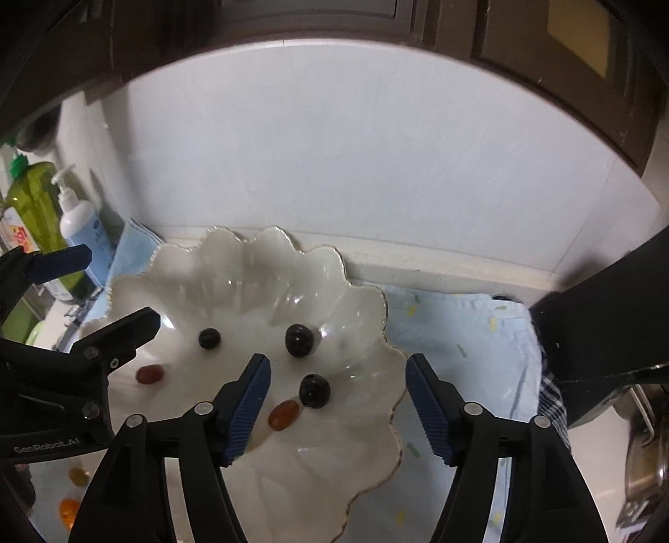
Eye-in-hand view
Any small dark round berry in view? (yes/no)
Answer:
Yes
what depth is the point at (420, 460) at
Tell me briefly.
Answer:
The camera is 173 mm from the point at (420, 460).
